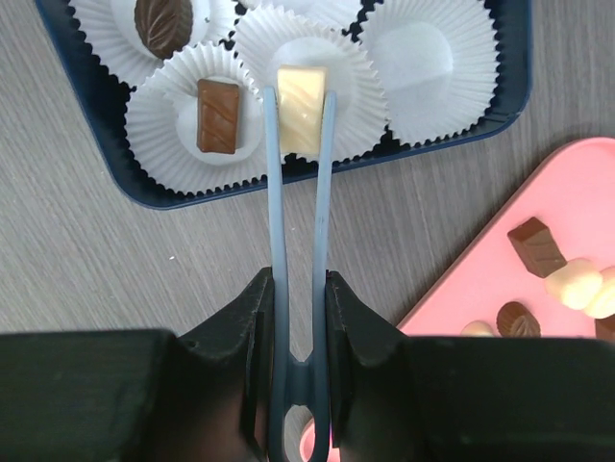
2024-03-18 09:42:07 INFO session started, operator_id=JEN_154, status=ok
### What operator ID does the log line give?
JEN_154

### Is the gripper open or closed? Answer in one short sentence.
The gripper is closed around a cream-coloured piece.

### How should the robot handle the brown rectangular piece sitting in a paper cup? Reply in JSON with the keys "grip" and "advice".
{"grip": "gentle", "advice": "Hold it by its sides with light pressure, and lift straight up so the paper cup is not crushed."}

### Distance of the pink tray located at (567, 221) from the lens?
Roughly 23.8cm.

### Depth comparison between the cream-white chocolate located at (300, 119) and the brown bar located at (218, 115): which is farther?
The farther one is the brown bar.

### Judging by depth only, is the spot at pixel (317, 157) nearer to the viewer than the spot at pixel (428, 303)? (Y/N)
Y.

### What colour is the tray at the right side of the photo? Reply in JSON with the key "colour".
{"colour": "pink"}

